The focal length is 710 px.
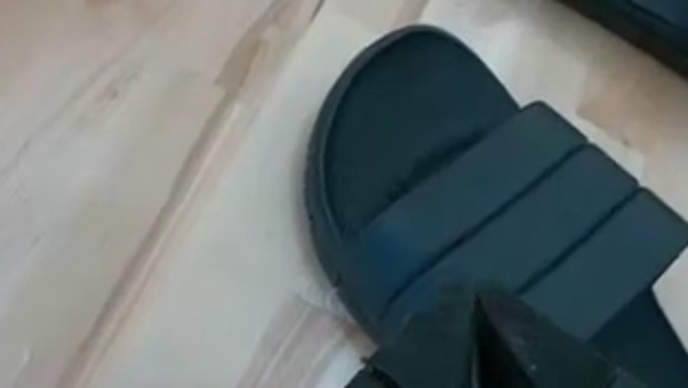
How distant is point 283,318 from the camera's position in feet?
0.94

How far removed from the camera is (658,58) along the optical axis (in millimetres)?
368

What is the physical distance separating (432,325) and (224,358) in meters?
0.20

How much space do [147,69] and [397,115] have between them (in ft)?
0.35

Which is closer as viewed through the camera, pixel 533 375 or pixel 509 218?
pixel 533 375

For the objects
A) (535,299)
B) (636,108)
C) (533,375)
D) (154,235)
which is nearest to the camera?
(533,375)

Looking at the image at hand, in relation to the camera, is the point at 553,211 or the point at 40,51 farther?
the point at 40,51

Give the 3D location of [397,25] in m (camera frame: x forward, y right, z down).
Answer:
(0.344, 0.027, -0.082)

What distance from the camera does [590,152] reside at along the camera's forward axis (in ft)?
0.86

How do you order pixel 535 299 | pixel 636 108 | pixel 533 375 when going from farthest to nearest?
pixel 636 108 → pixel 535 299 → pixel 533 375

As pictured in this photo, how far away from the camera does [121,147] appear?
0.29 meters

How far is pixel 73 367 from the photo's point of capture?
10.39 inches

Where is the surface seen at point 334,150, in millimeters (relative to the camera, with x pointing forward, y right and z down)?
(283, -3, -17)

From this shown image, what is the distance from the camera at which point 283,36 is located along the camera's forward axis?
328 millimetres

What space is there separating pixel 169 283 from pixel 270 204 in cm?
5.1

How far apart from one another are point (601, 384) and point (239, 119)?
0.840 feet

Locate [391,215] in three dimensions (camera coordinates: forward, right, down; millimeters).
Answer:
(254, 17, 8)

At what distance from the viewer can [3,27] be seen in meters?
0.30

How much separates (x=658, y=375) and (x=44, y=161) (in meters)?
0.26

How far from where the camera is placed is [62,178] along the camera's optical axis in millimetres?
286

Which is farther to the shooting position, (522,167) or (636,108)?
(636,108)

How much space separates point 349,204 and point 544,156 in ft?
0.25

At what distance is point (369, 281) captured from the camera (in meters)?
0.26
